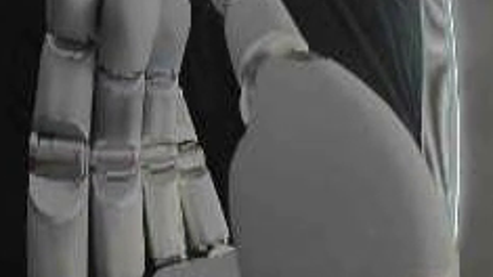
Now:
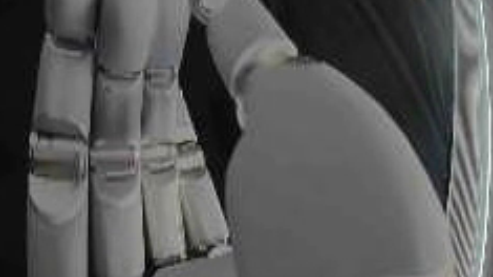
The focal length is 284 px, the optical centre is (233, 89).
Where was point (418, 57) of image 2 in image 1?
[385, 44]
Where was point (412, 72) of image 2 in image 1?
[379, 58]
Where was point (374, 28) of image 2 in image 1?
[341, 15]
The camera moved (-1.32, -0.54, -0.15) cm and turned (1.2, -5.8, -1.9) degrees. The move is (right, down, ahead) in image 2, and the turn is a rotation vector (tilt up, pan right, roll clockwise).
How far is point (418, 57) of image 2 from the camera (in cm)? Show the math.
Match in image 1: (385, 44)
Lens distortion: too large to triangulate
Depth ≈ 123.4 cm
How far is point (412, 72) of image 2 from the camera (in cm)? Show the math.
Match in image 1: (379, 58)
Lens distortion: too large to triangulate
Depth ≈ 117.8 cm
